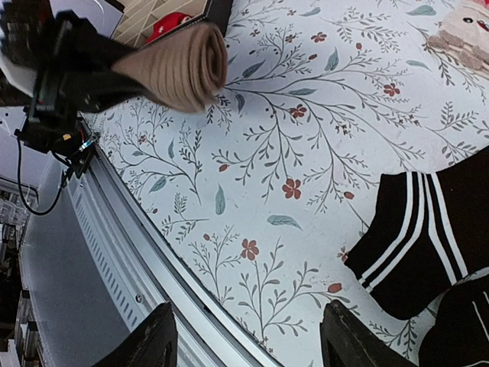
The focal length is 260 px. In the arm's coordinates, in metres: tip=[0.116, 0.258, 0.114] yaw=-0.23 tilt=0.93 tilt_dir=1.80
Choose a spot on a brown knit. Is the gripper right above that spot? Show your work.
Brown knit: at (182, 69)
Going straight down, the gripper lands at: (321, 293)
Offset right in the picture ≈ -0.037 m
Offset up in the picture ≈ 0.135 m
Picture right, in the arm's axes = (cos(yaw), sin(yaw)) = (cos(-0.23), sin(-0.23)) = (0.974, -0.228)
Picture up, in the arm's axes = (-sin(yaw), cos(yaw)) = (0.228, 0.974)
Move = offset right × picture right + offset up × picture up = -0.037 × (0.974, -0.228) + 0.135 × (0.228, 0.974) = (-0.005, 0.140) m
New position = tip + move = (0.116, 0.258) + (-0.005, 0.140) = (0.111, 0.398) m
Length of the move = √((-0.005)² + 0.140²) = 0.140 m
Lined up (within 0.02 m)? 0.140 ≥ 0.02, so no
